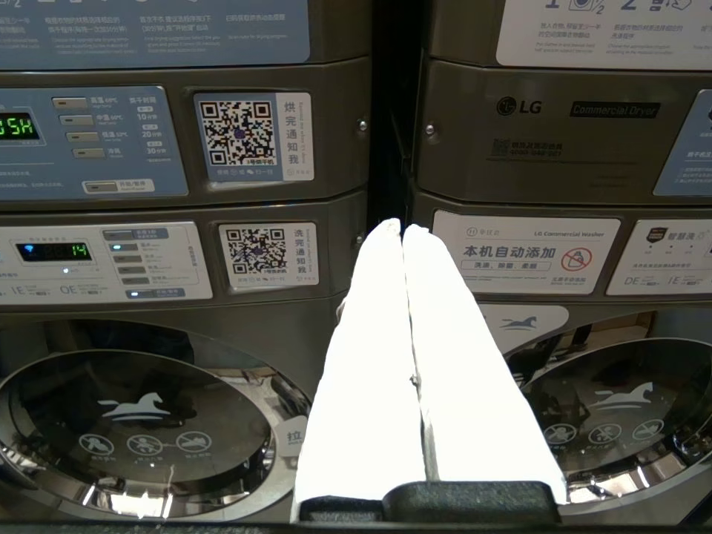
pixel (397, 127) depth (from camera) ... 50.1 centimeters
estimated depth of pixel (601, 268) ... 53.6 centimeters
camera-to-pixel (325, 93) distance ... 42.0 centimeters
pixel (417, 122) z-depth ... 46.7 centimeters
